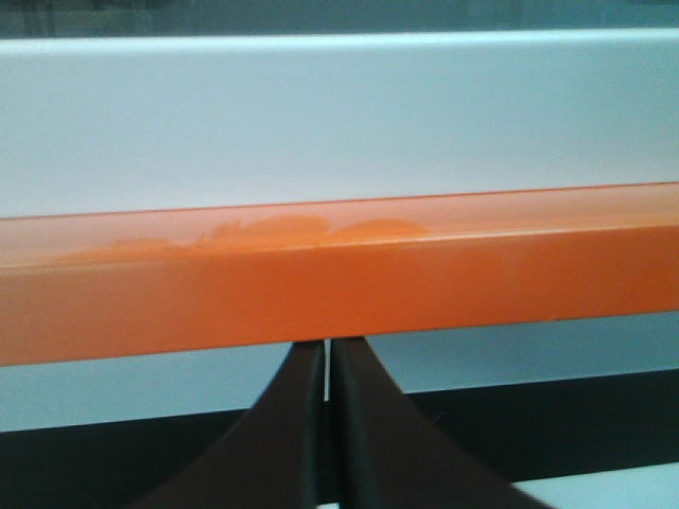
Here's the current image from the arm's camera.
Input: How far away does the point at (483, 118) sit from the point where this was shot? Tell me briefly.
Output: The depth is 0.12 meters.
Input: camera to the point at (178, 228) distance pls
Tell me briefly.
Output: 0.11 meters, roughly.
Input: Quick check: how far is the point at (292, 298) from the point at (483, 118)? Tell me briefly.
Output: 0.06 meters or so.
